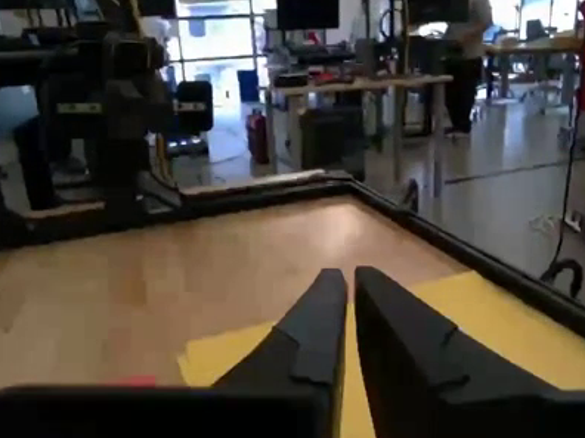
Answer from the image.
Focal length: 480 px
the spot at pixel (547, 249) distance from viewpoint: 2451 millimetres
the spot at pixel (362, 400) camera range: 345 millimetres
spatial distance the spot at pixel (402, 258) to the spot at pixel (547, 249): 2225 millimetres
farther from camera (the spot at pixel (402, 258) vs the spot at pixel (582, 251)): The spot at pixel (582, 251)
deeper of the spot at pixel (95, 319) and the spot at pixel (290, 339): The spot at pixel (95, 319)
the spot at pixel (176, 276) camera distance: 572 millimetres
